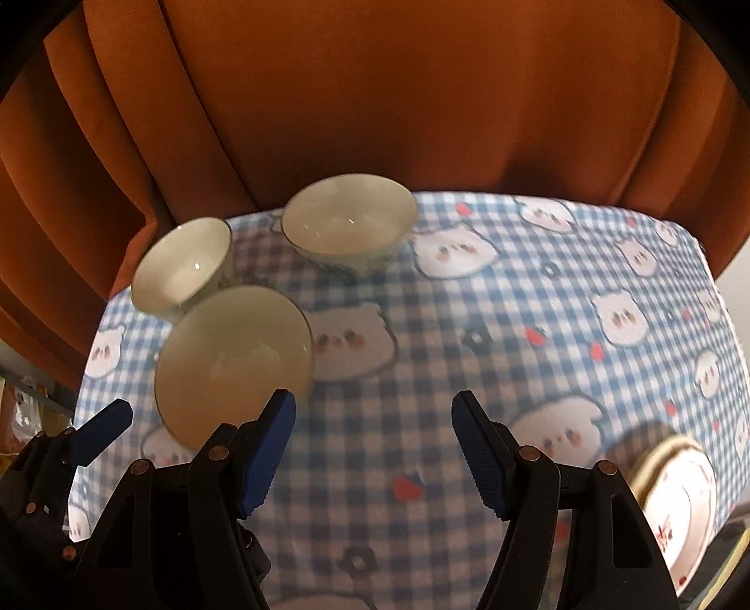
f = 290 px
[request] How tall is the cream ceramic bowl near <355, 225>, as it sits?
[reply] Its top is 2.8 inches up.
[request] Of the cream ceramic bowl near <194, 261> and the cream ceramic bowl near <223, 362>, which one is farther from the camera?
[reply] Probably the cream ceramic bowl near <194, 261>.
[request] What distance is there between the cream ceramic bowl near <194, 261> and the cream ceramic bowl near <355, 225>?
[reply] Approximately 7.3 inches.
